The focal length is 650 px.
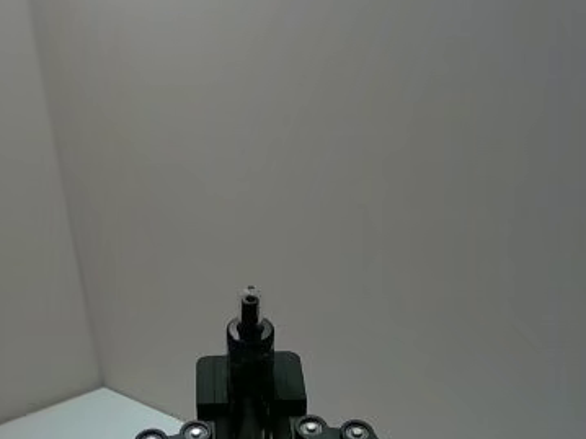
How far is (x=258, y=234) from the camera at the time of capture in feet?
1.964

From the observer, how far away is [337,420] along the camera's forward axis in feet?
1.879

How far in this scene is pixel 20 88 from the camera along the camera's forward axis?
804 mm

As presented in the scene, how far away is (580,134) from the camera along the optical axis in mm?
363

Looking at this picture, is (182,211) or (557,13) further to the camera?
(182,211)

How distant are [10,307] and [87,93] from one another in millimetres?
300

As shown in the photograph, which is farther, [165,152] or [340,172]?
[165,152]

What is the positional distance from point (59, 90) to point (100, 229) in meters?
0.196

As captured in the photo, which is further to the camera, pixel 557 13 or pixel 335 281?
pixel 335 281

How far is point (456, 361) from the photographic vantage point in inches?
18.27

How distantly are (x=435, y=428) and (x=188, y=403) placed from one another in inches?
13.57

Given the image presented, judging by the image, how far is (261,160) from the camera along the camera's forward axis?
57.3cm

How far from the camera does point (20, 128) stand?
80.8 cm

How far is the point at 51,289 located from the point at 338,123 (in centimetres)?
54.2

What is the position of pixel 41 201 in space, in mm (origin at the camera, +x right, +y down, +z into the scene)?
(-338, -24, 838)

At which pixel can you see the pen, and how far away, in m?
(248, 335), 0.142 m

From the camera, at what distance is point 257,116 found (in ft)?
1.847

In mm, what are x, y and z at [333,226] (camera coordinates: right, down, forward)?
(32, 5, 527)
